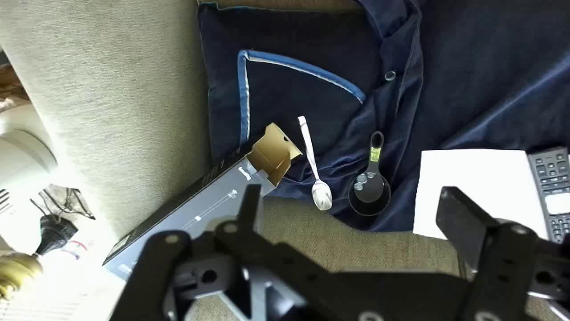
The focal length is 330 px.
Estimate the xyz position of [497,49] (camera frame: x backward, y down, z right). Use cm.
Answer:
(-51.2, -17.5, 33.0)

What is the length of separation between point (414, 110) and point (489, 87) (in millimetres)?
117

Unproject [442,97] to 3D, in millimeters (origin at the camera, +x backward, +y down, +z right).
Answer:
(-557, -110, 266)

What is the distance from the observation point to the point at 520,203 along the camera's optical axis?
554mm

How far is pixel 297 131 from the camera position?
2.050 feet

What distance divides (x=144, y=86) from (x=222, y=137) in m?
0.17

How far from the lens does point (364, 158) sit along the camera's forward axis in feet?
2.06

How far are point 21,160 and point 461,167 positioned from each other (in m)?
1.45

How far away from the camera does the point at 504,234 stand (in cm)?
11.3

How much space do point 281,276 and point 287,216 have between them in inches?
25.15

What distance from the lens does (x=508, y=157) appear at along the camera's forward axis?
54.7 cm

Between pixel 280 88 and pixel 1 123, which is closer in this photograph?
pixel 280 88

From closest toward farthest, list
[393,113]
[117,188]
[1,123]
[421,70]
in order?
[421,70] → [393,113] → [117,188] → [1,123]

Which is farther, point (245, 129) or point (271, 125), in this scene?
point (245, 129)

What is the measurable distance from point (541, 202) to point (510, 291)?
0.59 metres

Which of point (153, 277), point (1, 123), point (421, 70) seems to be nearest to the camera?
point (153, 277)

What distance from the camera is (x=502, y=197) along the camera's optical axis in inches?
22.11

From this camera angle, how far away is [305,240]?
2.249 ft

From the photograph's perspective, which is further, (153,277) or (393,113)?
(393,113)

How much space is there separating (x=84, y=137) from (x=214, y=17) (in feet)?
1.06

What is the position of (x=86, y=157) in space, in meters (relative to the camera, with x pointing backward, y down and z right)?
(-0.610, -0.009, -0.374)

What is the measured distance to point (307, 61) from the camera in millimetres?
592

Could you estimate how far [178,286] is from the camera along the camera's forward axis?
0.315 feet
